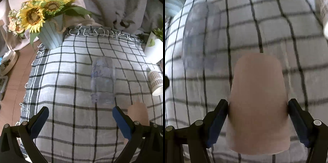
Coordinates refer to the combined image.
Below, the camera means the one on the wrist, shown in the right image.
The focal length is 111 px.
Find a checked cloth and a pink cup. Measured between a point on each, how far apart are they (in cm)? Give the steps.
Checked cloth: at (292, 60), depth ≈ 16.5 cm
Pink cup: at (258, 103), depth ≈ 9.3 cm
Difference in the image plane ≈ 7.0 cm
Depth difference = 16.5 - 9.3 = 7.2 cm
Straight-line distance = √(difference in the image plane² + depth difference²) = √(7.0² + 7.2²) = 10.0 cm
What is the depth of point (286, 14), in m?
0.180
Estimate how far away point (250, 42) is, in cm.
18.7
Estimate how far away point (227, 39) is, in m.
0.201
